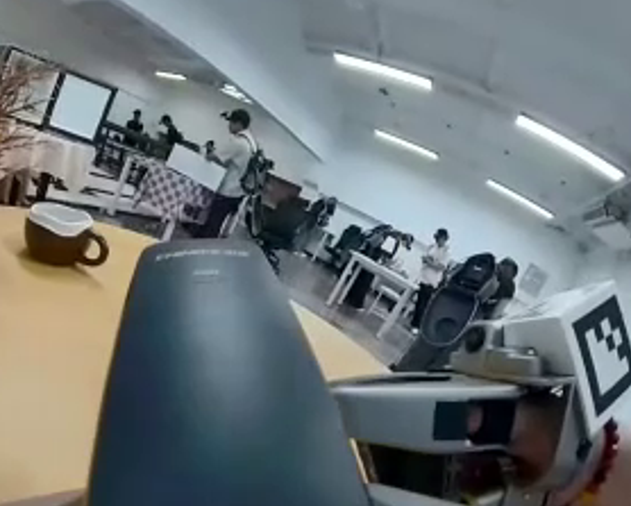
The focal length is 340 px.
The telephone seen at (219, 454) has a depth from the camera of 0.068 m.
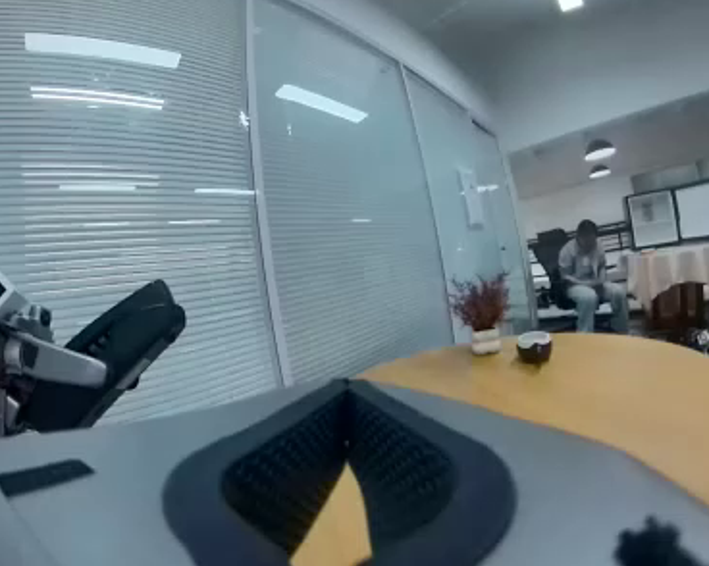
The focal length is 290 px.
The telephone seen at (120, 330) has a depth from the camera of 0.234 m.
